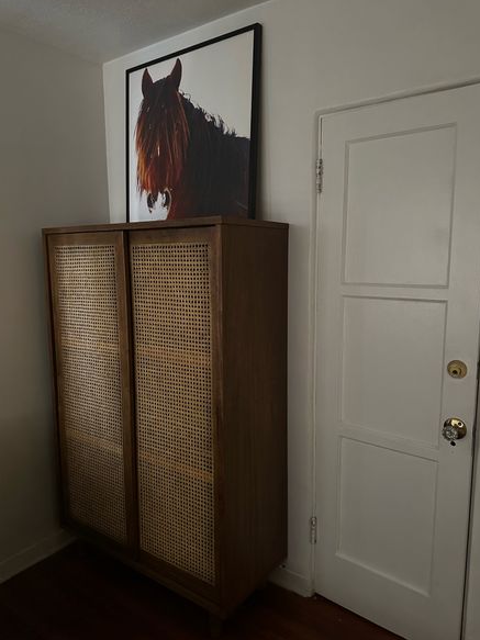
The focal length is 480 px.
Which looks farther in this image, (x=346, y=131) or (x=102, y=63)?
(x=102, y=63)

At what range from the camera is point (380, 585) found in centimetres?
193

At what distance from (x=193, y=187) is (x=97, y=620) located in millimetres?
1922

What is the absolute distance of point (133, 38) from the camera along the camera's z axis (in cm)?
226

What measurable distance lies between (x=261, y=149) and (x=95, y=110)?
1067 mm

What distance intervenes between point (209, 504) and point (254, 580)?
1.43 ft

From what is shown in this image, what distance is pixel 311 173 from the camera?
1914 mm

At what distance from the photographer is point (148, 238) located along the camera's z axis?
1.82 metres

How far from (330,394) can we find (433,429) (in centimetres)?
42

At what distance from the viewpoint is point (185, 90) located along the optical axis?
2.21m

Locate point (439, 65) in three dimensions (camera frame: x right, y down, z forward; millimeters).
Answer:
(664, -846, 1590)

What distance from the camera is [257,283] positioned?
1.82 m

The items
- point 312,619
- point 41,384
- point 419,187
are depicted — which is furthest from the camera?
point 41,384

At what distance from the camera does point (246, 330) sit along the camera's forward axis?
1788 millimetres

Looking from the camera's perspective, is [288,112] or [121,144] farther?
[121,144]

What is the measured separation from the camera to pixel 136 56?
2.41 m

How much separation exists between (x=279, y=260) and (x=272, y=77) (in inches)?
29.9

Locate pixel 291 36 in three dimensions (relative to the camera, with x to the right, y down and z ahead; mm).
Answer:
(204, -1123, 1896)

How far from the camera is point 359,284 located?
1.85m

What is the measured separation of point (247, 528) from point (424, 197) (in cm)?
142

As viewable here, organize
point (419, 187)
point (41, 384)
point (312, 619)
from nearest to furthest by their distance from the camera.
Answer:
point (419, 187) → point (312, 619) → point (41, 384)

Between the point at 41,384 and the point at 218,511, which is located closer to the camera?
the point at 218,511

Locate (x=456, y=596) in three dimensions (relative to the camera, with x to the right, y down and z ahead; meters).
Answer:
(0.79, 1.01, 1.74)
